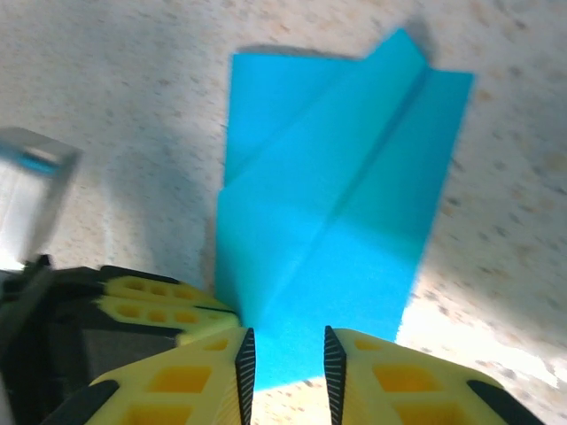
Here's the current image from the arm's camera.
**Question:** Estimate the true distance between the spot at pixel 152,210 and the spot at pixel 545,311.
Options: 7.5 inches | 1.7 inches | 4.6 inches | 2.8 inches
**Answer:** 7.5 inches

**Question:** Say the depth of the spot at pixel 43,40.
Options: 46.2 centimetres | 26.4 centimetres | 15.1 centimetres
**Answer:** 26.4 centimetres

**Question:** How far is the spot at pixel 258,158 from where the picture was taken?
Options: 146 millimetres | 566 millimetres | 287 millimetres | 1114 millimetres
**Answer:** 146 millimetres

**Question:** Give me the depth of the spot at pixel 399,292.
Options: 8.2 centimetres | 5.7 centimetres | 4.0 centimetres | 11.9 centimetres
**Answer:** 11.9 centimetres

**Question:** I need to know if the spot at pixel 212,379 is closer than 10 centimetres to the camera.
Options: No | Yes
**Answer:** Yes

